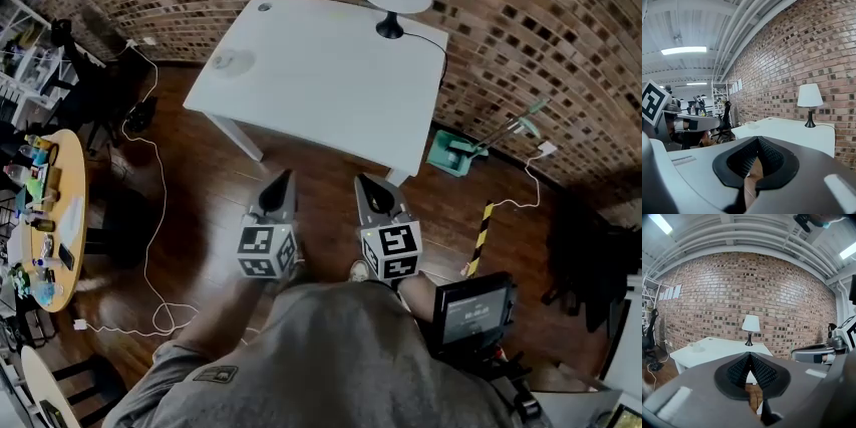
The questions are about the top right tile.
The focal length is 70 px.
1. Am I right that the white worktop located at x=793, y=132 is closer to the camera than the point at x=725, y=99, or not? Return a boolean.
True
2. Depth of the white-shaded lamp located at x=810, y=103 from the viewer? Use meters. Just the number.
0.385
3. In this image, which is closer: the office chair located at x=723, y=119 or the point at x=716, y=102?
office chair located at x=723, y=119
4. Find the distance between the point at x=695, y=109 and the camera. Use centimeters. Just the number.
129.2
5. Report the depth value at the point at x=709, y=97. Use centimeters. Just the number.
462.4
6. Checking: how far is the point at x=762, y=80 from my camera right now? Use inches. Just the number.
42.0
